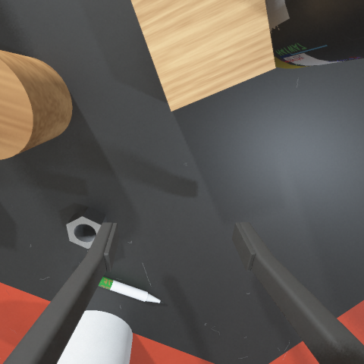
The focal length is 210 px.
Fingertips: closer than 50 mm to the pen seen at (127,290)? No.
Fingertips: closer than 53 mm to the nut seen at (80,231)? No.
